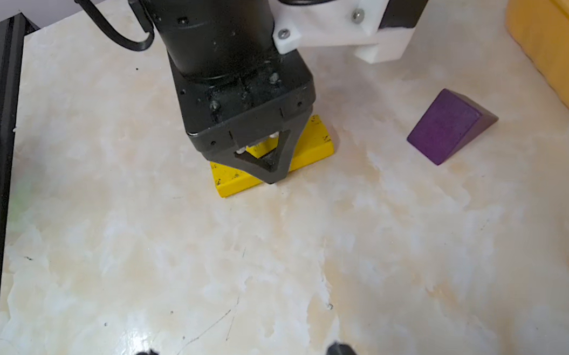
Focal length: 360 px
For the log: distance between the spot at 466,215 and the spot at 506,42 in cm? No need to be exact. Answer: 15
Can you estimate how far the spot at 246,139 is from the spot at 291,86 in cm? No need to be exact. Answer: 3
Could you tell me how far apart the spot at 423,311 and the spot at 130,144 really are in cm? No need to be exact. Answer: 26
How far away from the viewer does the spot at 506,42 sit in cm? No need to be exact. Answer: 31
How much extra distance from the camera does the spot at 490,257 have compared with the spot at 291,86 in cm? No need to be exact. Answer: 6
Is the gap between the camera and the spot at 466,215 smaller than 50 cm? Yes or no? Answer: Yes
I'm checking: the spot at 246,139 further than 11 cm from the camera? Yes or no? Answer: Yes
